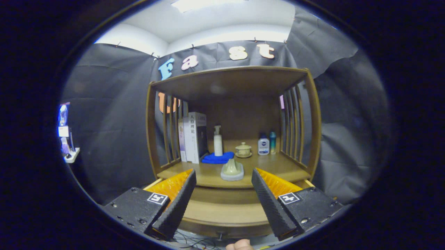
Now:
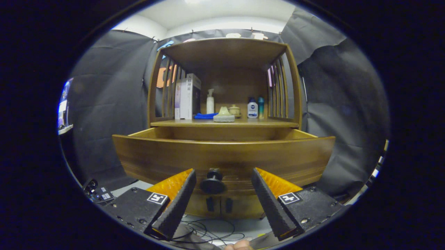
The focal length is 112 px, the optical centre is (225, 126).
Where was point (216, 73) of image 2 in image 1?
[222, 104]
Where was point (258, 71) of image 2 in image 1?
[270, 98]
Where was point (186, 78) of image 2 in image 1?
[189, 118]
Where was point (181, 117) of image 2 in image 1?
[188, 160]
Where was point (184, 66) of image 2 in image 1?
[185, 98]
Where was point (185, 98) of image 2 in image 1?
[189, 141]
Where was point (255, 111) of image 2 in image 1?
[266, 148]
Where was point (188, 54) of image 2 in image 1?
[185, 88]
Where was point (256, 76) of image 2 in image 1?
[267, 105]
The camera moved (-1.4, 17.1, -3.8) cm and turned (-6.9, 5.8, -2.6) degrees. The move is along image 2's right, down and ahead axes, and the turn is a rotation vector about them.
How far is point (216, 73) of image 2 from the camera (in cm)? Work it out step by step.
In image 1: (222, 104)
Lens distortion: too large to triangulate
Depth ≈ 64.4 cm
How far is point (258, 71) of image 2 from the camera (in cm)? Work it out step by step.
In image 1: (270, 98)
Lens distortion: too large to triangulate
Depth ≈ 62.5 cm
